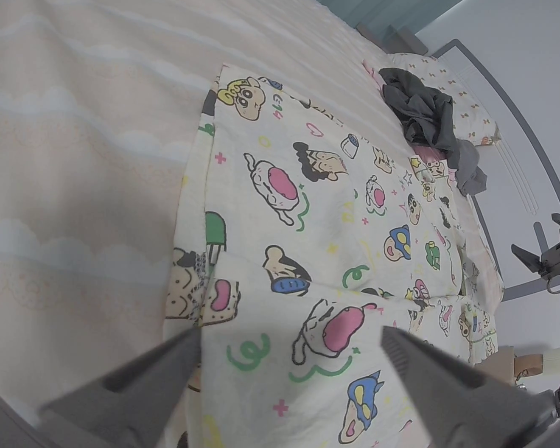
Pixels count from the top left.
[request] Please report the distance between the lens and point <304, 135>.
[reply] around 201mm
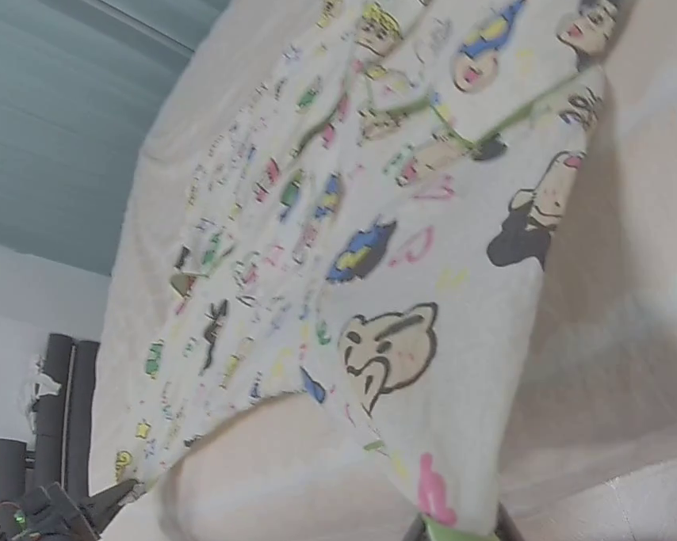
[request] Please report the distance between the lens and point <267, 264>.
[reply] around 344mm
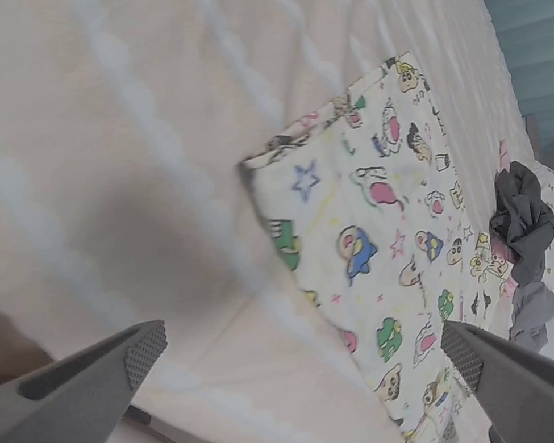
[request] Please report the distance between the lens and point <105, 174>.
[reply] around 140mm
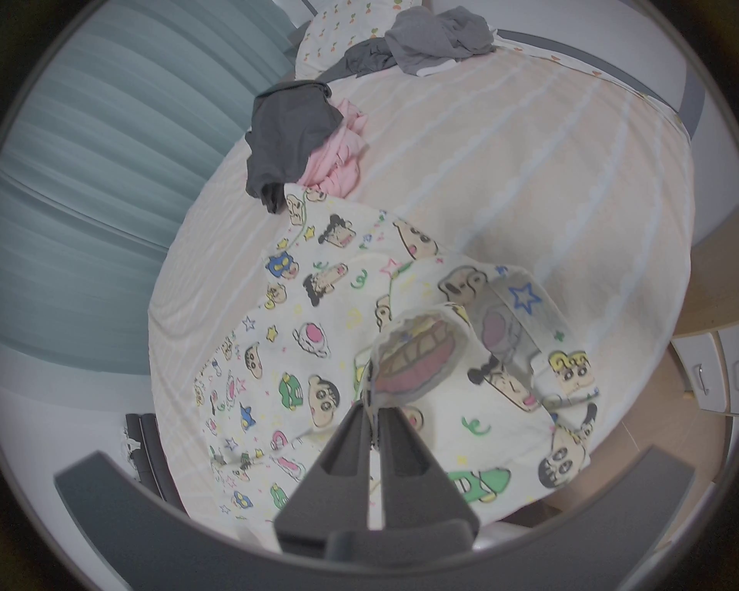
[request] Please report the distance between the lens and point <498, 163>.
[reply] around 178mm
